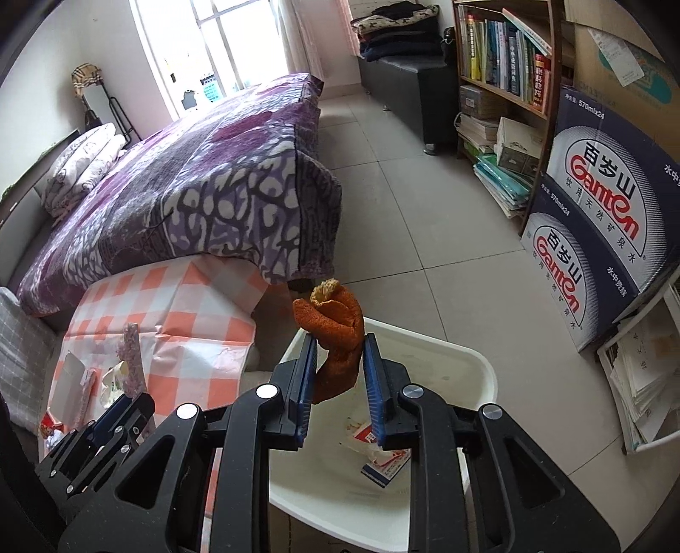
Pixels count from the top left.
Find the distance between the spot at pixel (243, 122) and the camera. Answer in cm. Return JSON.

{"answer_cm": 59.9}

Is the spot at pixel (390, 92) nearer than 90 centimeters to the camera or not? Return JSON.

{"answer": false}

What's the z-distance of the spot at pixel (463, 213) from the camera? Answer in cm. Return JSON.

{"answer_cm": 73.2}

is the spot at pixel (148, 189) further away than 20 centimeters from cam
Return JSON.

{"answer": true}

